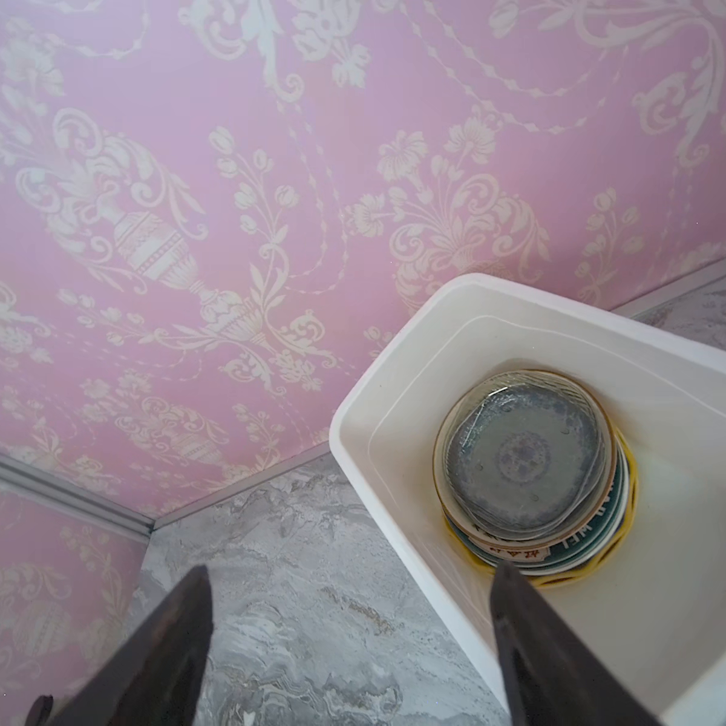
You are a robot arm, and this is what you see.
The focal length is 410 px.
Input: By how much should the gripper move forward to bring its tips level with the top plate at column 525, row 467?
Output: approx. 25.4 cm
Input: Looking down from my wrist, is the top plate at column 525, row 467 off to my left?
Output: no
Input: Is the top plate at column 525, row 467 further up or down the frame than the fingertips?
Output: up
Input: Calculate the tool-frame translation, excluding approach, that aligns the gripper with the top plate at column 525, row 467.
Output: right 18.1 cm / down 19.2 cm
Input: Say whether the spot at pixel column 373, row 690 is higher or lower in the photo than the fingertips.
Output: lower
